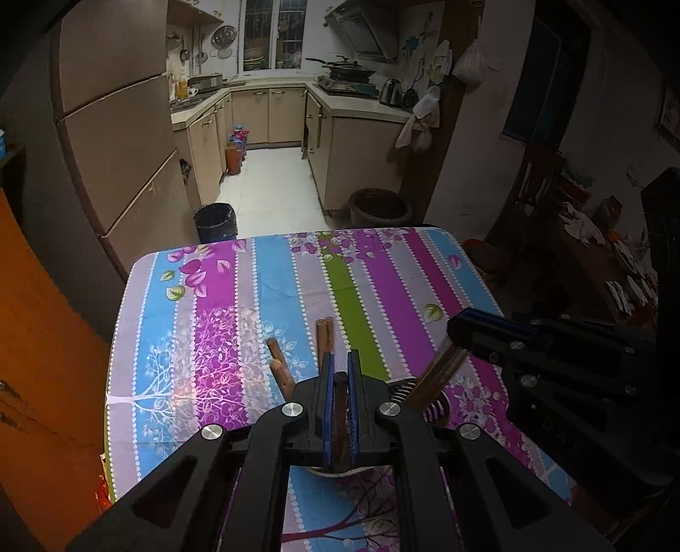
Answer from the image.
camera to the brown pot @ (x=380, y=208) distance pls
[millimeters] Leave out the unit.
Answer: 1610
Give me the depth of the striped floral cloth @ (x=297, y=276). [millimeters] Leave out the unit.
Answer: 485
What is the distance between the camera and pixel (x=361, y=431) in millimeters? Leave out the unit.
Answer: 74
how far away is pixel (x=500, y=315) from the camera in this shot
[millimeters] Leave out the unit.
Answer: 484
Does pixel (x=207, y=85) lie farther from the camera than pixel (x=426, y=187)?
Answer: yes
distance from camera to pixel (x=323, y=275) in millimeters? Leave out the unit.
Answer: 494
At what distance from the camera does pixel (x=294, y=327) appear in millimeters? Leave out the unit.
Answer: 419
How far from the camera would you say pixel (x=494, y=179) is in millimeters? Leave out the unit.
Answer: 1385
